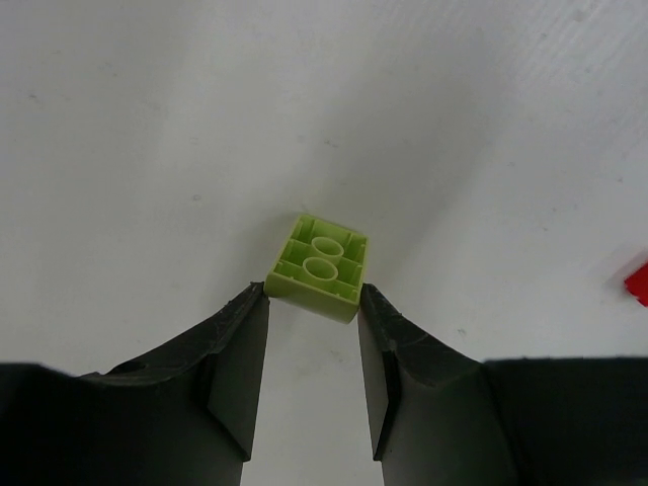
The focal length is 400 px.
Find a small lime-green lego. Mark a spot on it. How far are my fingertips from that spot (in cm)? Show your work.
Where the fingertips would meet: pixel (311, 291), depth: about 14.9 cm
Small lime-green lego: pixel (317, 268), depth: about 14.1 cm
Ahead = object depth - fingertip depth = 14.1 - 14.9 = -0.8 cm
Right of the fingertips: about 0.2 cm
Down from the fingertips: about -0.9 cm
Distance = sqrt(ahead^2 + right^2 + down^2) = sqrt((-0.8)^2 + 0.2^2 + (-0.9)^2) = 1.2 cm
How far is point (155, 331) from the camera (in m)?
0.204
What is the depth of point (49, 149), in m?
0.157
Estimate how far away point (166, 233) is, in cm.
17.4
